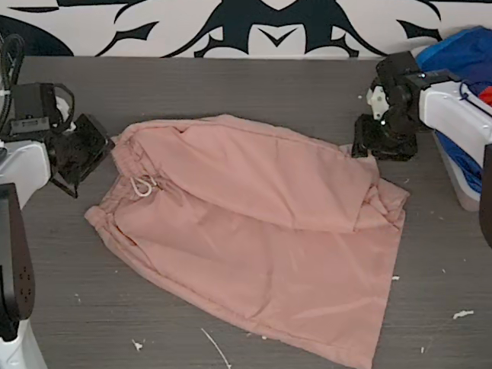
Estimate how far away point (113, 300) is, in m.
0.911
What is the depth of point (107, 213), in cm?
97.3
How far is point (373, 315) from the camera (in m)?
0.890
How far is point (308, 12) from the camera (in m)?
1.188
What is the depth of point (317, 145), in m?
1.053
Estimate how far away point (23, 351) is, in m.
0.576
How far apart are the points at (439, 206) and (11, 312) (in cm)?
73.3
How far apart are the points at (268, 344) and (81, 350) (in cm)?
28.4
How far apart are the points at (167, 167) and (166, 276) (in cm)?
18.1
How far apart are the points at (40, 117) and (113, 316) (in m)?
0.333
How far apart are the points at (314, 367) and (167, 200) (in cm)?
35.6
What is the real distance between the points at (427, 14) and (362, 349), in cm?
69.4
